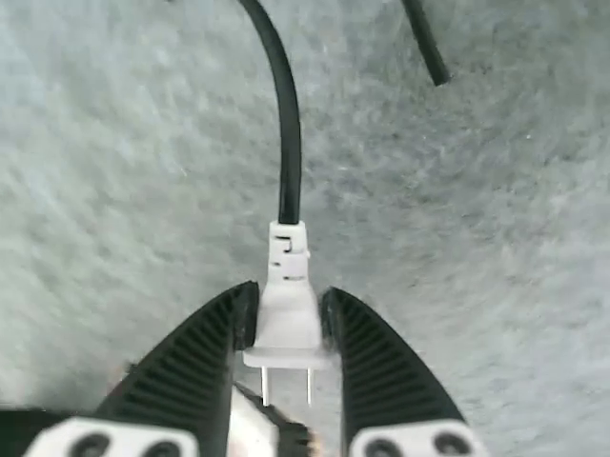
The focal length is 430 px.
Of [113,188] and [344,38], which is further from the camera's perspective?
[113,188]

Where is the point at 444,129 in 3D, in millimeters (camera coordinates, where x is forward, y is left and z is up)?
(171, -52, 39)

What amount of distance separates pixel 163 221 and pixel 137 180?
0.022m

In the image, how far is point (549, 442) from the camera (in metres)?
0.261

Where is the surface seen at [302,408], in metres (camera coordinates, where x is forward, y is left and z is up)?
(0.264, 0.007, -0.110)

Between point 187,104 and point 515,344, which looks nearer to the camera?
point 187,104

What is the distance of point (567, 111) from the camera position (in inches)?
6.43

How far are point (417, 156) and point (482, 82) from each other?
3.6 centimetres

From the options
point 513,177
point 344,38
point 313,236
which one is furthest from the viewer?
point 313,236

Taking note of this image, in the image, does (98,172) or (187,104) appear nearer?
(187,104)

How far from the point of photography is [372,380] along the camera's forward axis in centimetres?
9.3

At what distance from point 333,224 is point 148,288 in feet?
0.348

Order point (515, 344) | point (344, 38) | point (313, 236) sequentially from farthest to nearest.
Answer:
point (515, 344) > point (313, 236) > point (344, 38)

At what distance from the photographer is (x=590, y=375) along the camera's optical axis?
231 millimetres

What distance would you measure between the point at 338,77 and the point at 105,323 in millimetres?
186

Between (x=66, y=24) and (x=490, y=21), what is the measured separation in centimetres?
15.6

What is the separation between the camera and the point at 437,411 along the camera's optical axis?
0.084 meters

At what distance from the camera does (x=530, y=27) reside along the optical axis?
150 mm

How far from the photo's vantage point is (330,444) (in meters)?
0.278

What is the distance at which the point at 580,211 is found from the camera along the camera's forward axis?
0.184 m

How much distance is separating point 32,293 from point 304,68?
19.4 centimetres

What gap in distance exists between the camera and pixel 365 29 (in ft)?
0.507

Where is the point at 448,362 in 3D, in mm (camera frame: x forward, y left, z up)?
(235, -73, -73)
